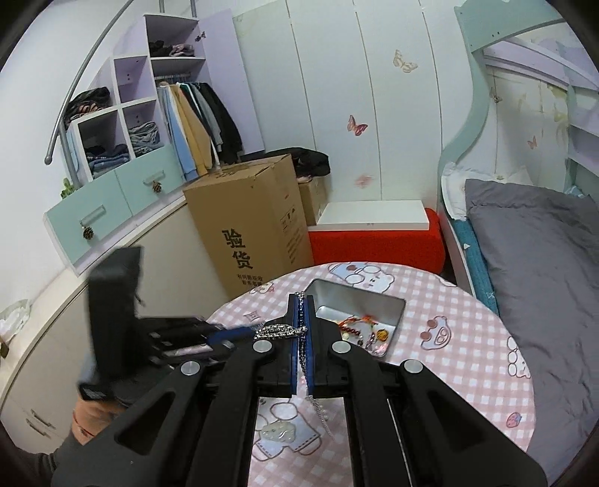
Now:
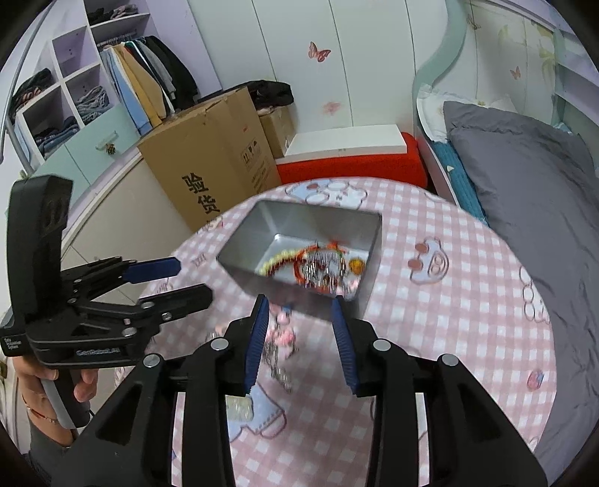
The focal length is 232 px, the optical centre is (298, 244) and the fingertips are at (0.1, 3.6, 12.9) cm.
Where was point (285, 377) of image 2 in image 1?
[323, 411]
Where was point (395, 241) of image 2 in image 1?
[412, 318]
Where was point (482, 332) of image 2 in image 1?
[471, 385]
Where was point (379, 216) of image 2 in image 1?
[404, 301]
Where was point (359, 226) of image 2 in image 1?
[388, 306]
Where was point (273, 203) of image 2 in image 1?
[322, 281]
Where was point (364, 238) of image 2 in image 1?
[391, 315]
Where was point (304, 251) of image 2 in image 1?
[345, 321]
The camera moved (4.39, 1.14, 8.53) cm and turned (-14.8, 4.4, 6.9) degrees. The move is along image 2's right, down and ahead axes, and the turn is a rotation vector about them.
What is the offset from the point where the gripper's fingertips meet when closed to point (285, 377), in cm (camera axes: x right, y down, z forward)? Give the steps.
In image 1: (323, 411)
Lens distortion: too large to triangulate
Depth ≈ 18.8 cm
Right of the camera ≈ -1.2 cm
Down from the camera ≈ 12.3 cm
Offset = (right, down, depth) − fingertips = (-1.2, 12.3, 18.8) − (0.1, 3.6, 12.9) = (-1.3, 8.7, 5.9) cm
Between the fingers? no
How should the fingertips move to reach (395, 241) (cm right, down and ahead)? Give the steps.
In image 1: (412, 318)
Lens distortion: too large to triangulate
Depth ≈ 25.6 cm
Right of the camera ≈ 11.3 cm
Down from the camera ≈ -0.3 cm
Offset = (right, down, depth) − fingertips = (11.3, -0.3, 25.6) − (0.1, 3.6, 12.9) = (11.2, -3.9, 12.7) cm
Between the fingers? no
